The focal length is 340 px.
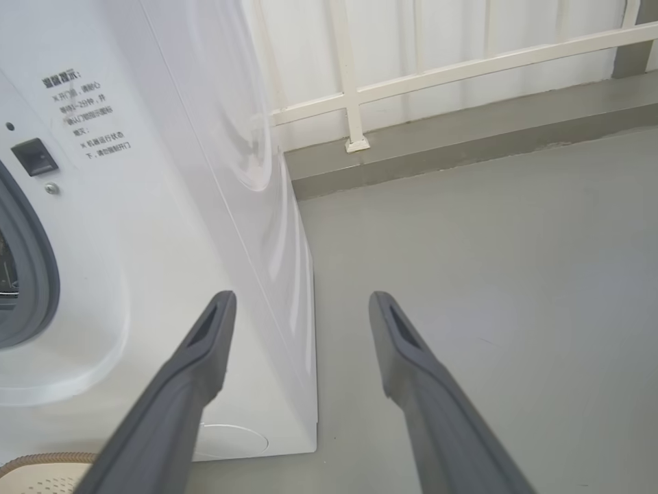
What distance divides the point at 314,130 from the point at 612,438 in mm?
911

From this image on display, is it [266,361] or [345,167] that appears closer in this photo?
[266,361]

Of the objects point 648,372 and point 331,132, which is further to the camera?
point 331,132

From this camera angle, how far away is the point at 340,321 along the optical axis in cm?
62.2

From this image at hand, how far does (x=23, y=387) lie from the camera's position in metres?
0.328

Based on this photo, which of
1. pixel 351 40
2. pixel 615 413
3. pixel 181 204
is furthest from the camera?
pixel 351 40

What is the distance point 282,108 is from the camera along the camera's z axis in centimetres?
91.6

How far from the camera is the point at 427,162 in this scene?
3.119 ft

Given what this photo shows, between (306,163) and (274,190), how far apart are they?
56.6cm

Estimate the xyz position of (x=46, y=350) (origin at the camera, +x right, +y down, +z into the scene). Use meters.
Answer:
(-0.281, 0.105, 0.300)

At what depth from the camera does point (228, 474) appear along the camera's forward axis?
0.439 m

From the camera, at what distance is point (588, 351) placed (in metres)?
0.491

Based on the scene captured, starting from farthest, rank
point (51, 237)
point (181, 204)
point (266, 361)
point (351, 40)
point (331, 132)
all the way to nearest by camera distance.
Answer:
point (331, 132), point (351, 40), point (266, 361), point (51, 237), point (181, 204)

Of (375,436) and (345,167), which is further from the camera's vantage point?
(345,167)

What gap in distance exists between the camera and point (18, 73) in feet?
0.483

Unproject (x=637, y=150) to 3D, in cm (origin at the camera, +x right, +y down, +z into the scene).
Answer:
(76.1, -23.8, 87.5)

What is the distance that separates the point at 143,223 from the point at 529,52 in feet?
3.460

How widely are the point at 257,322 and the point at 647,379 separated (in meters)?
0.501

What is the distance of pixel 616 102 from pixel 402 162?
584 millimetres

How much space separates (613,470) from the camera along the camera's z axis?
37.0 cm

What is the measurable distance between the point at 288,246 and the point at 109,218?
0.300m

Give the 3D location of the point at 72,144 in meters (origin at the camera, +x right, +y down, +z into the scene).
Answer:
(-0.141, -0.057, 0.169)

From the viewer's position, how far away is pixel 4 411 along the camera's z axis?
331 millimetres
